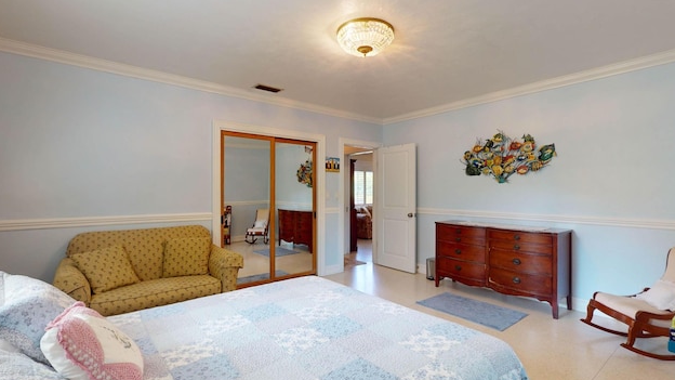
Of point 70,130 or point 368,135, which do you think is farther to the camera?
point 368,135

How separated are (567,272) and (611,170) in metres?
1.15

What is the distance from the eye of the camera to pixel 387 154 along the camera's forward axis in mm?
5421

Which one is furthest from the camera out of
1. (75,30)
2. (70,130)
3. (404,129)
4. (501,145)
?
(404,129)

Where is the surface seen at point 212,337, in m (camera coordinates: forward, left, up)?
(1.53, 0.58, -0.69)

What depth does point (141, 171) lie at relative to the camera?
3.45 metres

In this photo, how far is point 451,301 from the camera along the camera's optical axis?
376 cm

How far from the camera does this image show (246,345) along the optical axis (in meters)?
1.44

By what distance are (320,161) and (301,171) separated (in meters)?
0.32

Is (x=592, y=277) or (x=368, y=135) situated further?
(x=368, y=135)

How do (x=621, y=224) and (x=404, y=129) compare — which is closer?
(x=621, y=224)

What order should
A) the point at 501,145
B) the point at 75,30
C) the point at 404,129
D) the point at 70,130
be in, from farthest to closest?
the point at 404,129
the point at 501,145
the point at 70,130
the point at 75,30

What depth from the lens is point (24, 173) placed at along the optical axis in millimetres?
2912

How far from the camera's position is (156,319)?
1751 millimetres

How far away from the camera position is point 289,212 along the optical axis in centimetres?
467

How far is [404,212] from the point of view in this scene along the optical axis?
5.17m

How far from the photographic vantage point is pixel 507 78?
3634 mm

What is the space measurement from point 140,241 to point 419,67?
3.30 meters

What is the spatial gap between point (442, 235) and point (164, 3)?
3.79 meters

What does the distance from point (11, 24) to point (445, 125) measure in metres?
4.68

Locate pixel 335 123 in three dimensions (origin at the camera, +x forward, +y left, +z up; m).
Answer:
(5.04, 0.02, 1.02)

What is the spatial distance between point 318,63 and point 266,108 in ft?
4.49

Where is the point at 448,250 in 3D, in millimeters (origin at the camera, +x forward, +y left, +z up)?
(4231, -1443, -788)
